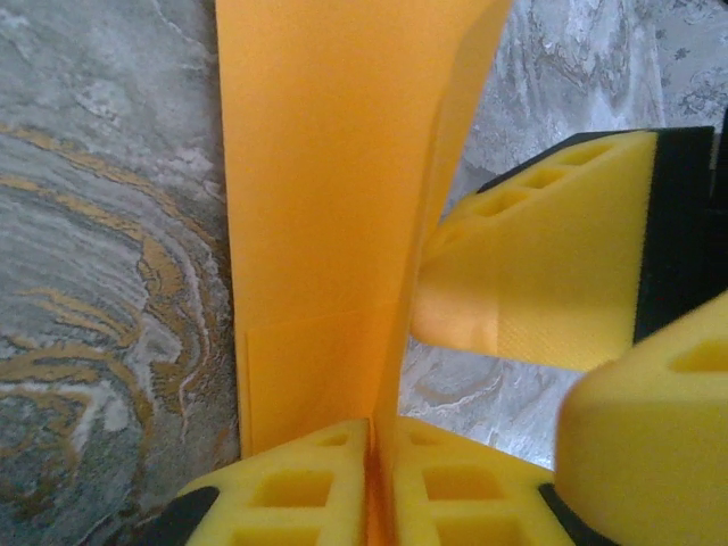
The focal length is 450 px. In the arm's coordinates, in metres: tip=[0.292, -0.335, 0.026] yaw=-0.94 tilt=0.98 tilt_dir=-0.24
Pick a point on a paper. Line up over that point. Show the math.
Paper: at (331, 171)
Spot straight below the gripper: (339, 433)
Error right in the picture ~ -0.011 m
Error up in the picture ~ 0.056 m
Picture right, in the arm's axes = (cos(yaw), sin(yaw)) = (cos(-0.94), sin(-0.94)) = (0.590, -0.808)
Picture up, in the arm's axes = (-sin(yaw), cos(yaw)) = (0.808, 0.590)
Move = error right * picture right + error up * picture up = -0.011 * (0.590, -0.808) + 0.056 * (0.808, 0.590) = (0.039, 0.042) m
New position = tip + move = (0.292, -0.335) + (0.039, 0.042) = (0.331, -0.293) m
Length of the move = sqrt(0.039**2 + 0.042**2) = 0.057 m
Lined up already (within 0.02 m)? 0.057 >= 0.02, so no
